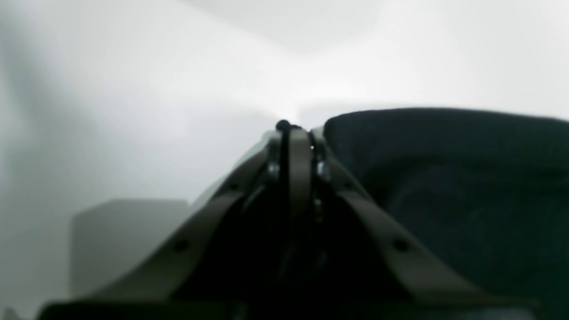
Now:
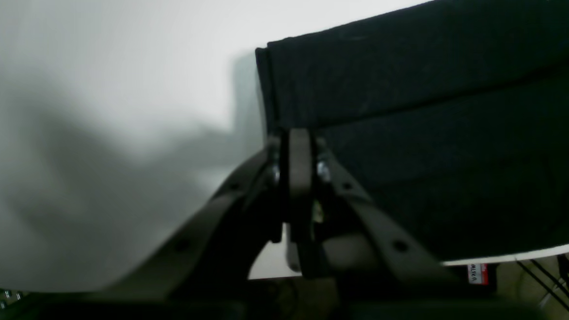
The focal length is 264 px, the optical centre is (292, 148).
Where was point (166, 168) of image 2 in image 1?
out of view
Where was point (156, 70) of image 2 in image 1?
out of view
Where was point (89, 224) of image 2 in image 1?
out of view
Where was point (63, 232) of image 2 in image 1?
out of view
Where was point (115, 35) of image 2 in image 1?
out of view
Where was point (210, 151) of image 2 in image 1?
out of view
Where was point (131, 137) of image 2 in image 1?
out of view
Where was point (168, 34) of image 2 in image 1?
out of view
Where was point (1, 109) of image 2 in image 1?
out of view
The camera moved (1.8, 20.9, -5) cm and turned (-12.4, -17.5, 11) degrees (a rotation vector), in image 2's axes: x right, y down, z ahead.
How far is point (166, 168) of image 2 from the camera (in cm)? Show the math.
Match in image 1: out of view, so can't triangulate
Depth ≈ 23.9 cm
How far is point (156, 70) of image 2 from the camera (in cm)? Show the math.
Match in image 1: out of view, so can't triangulate
Depth ≈ 22.9 cm
